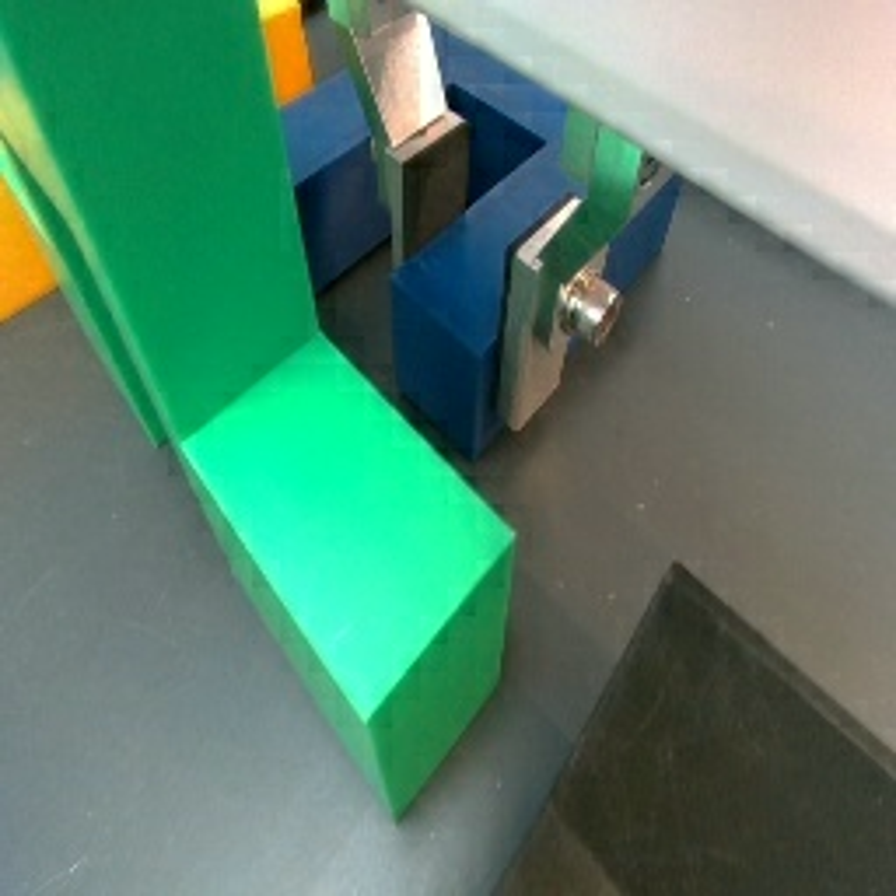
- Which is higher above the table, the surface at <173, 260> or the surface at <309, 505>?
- It's the surface at <173, 260>.
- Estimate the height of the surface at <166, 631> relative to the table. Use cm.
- It's 0.0 cm up.
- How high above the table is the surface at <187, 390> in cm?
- Its height is 5.1 cm.
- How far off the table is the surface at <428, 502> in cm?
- Its height is 4.5 cm.
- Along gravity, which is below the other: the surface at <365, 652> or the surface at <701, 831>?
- The surface at <701, 831> is lower.
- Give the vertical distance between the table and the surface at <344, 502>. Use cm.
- Its height is 4.5 cm.
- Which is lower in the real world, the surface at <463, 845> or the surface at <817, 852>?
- The surface at <463, 845> is lower.
